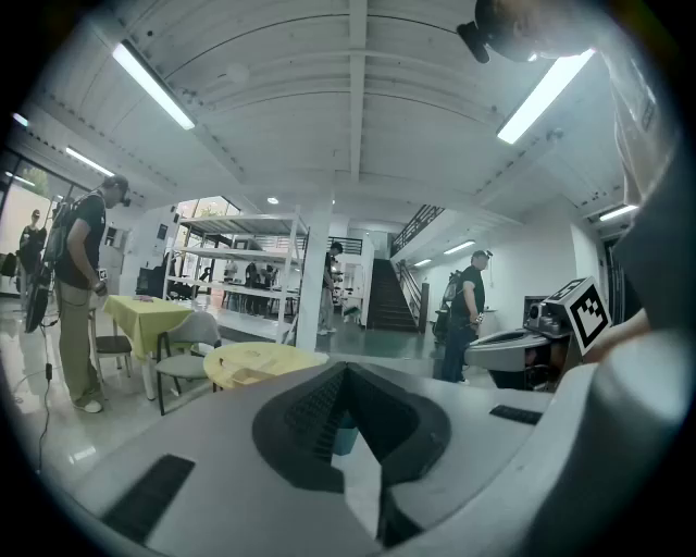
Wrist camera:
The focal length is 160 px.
Euclidean the table @ (261, 363)–the spot at (297, 317): 1.36 m.
viewer distance to the spot at (339, 181): 2.22 m.
farther of the spot at (307, 182) and the table @ (261, 363): The spot at (307, 182).
distance camera to the spot at (297, 317): 2.01 m.
